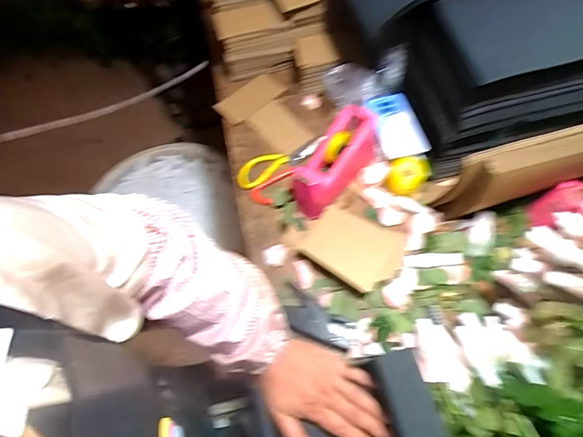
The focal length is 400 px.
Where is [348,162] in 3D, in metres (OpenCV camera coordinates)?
(0.103, -0.101, 0.720)

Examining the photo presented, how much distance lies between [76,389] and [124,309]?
13.7 cm

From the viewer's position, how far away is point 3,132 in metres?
2.019

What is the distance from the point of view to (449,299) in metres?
0.672

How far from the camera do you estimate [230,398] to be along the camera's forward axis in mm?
617

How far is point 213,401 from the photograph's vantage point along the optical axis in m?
0.616

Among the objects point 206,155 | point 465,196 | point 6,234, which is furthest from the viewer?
point 206,155

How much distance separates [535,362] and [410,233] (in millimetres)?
272

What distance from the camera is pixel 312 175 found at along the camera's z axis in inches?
26.92

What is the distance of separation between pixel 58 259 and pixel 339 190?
1.703 ft

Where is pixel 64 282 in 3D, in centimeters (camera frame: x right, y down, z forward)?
(-17.5, 4.9, 30.7)

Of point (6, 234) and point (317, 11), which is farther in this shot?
point (317, 11)

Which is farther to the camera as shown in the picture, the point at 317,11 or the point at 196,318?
the point at 317,11

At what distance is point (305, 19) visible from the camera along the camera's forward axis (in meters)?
0.812

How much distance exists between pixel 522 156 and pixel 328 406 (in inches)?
16.84

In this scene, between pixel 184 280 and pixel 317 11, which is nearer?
pixel 184 280

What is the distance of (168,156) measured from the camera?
1359 millimetres

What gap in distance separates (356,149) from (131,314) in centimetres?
48.0

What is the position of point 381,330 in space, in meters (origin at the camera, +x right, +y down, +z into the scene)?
(0.147, 0.183, 0.653)

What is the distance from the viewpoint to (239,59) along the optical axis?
2.834ft

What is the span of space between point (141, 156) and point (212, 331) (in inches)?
40.69

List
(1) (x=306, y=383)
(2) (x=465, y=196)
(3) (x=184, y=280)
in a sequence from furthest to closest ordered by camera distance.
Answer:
(2) (x=465, y=196) → (1) (x=306, y=383) → (3) (x=184, y=280)

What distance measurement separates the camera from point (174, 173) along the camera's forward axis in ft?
4.440
